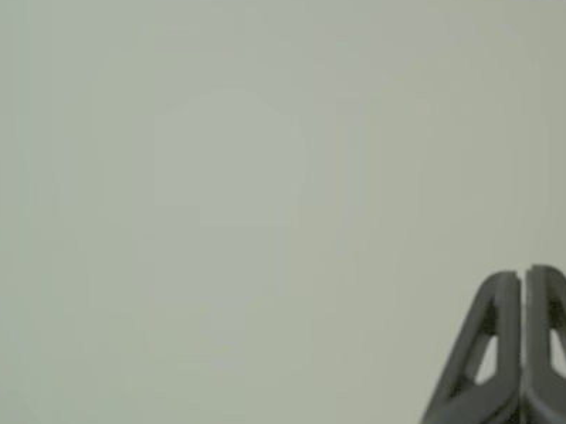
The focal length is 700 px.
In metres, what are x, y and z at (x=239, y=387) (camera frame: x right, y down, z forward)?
(-0.055, 0.233, 0.984)

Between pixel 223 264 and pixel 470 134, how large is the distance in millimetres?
337

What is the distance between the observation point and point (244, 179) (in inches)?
32.48

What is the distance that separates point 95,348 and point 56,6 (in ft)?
1.409

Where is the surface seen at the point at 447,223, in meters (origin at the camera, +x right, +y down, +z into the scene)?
(0.181, 0.012, 0.789)

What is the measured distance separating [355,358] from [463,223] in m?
0.247

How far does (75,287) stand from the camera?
3.123ft

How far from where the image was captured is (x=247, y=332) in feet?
3.060

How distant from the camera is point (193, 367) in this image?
0.980 meters

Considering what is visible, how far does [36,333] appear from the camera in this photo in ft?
3.292

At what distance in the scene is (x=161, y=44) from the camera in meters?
0.773

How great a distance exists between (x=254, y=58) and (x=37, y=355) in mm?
509

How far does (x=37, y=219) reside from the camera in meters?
0.913

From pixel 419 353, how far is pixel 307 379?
155 millimetres

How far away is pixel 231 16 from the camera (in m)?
0.739

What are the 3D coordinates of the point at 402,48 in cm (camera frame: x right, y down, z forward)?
(11.5, -16.5, 70.7)

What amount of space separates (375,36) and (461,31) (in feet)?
0.283

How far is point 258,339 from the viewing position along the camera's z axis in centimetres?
93.4
